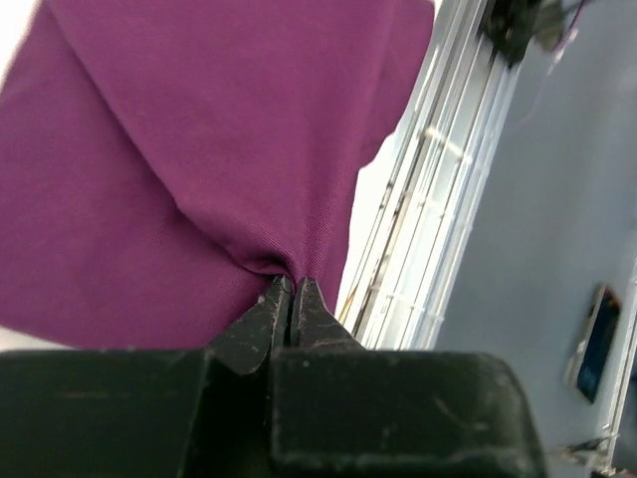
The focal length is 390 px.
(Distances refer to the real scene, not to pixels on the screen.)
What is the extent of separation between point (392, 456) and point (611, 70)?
0.75 m

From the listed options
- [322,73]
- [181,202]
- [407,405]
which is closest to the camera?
[407,405]

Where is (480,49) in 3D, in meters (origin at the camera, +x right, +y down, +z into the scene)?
(0.178, -0.203, 0.406)

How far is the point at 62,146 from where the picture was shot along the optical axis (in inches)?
7.89

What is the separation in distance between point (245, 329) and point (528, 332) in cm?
48.8

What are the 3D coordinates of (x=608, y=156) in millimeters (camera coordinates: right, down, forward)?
(444, -128, 577)

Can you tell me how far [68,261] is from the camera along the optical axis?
195mm

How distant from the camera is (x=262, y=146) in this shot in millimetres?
211

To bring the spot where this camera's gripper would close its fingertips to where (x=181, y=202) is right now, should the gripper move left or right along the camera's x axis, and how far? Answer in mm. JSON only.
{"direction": "left", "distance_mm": 56}

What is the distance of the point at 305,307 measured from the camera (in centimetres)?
10.8

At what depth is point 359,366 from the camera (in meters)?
0.03

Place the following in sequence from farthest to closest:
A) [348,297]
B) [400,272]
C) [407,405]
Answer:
[400,272]
[348,297]
[407,405]

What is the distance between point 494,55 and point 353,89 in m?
0.28

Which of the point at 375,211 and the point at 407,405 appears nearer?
the point at 407,405

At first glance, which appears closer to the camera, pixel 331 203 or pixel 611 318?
pixel 331 203

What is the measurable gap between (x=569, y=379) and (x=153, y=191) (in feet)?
1.96

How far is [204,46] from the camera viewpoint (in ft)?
0.69

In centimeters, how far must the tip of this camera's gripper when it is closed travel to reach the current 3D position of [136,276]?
10.2

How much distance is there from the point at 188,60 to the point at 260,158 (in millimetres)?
66

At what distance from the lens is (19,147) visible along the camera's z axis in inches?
7.63

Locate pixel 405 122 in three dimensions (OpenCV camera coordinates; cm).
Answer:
(8.6, -10.9, 35.5)

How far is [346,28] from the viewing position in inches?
9.44

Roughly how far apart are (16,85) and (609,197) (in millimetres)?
713

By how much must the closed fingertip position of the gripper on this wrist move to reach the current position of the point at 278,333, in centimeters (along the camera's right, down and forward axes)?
(-0.3, 0.5, -5.6)

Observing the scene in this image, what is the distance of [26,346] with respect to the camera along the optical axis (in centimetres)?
20.5

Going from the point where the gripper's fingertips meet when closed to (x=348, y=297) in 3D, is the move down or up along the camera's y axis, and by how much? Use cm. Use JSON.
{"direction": "down", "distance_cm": 2.9}

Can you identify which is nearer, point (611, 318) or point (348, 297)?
point (348, 297)
